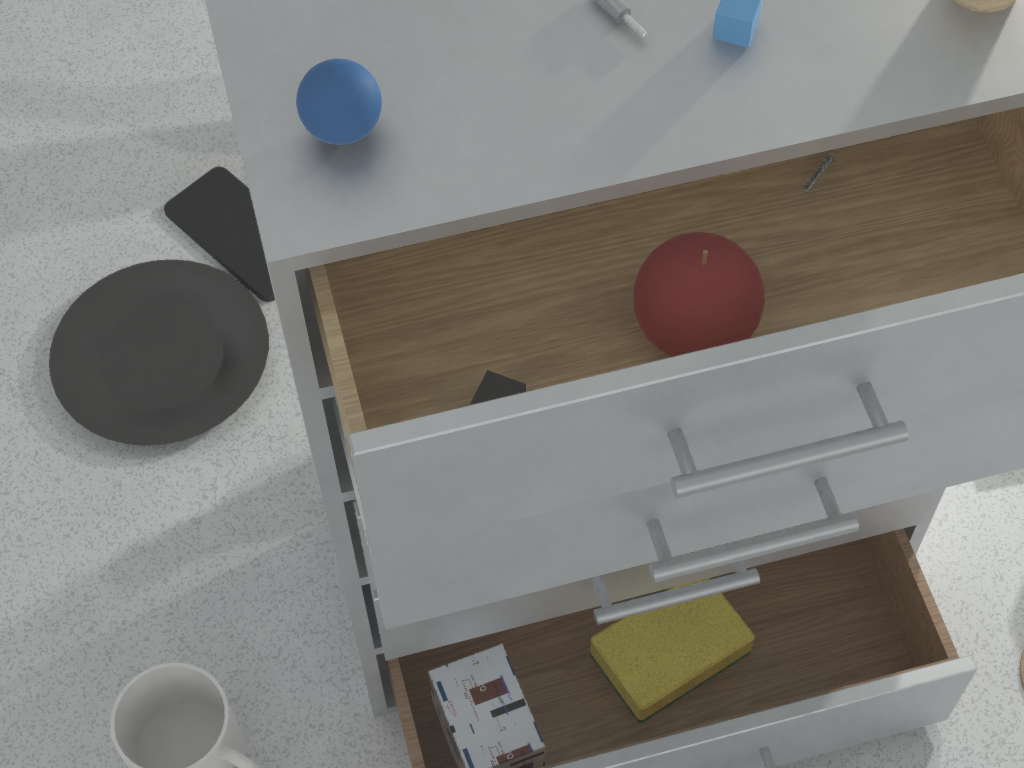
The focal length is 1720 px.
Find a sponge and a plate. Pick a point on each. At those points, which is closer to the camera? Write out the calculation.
Sponge: pixel (670, 651), depth ≈ 136.3 cm
Plate: pixel (159, 352), depth ≈ 156.5 cm
Compare the depths: 136.3 < 156.5
Closer: sponge
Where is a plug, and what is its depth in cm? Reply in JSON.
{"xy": [622, 14], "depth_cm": 90.8}
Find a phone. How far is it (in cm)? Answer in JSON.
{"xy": [224, 227], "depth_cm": 163.1}
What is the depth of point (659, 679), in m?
1.351
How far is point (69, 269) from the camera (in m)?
1.618
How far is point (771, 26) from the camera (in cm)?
91.1
